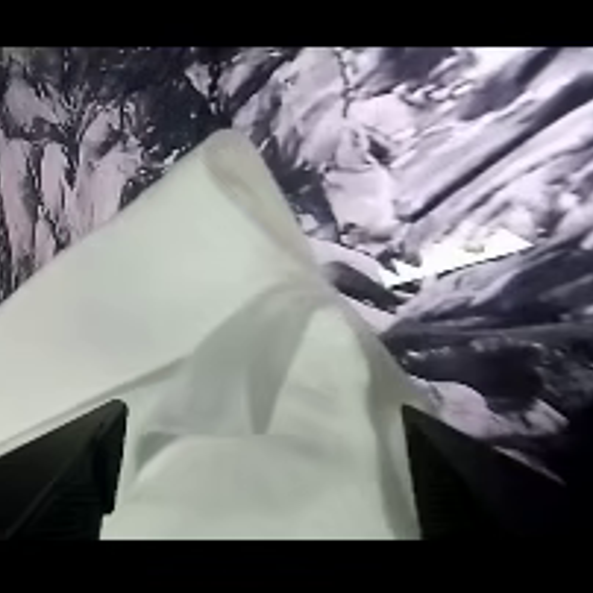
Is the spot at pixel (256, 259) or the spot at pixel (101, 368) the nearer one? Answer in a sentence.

I'd say the spot at pixel (256, 259).

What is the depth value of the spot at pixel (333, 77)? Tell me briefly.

Estimated at 184 mm.

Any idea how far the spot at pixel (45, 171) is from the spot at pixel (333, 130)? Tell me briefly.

Around 121 mm.

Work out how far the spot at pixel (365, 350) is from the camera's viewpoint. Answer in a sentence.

I'd estimate 217 mm.

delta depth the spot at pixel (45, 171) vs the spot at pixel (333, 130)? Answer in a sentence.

The spot at pixel (45, 171) sits 61 mm further back.

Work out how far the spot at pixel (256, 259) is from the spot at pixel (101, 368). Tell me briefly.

Best guess: 101 mm.

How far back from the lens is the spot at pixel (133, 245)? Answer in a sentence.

It's about 246 mm away.

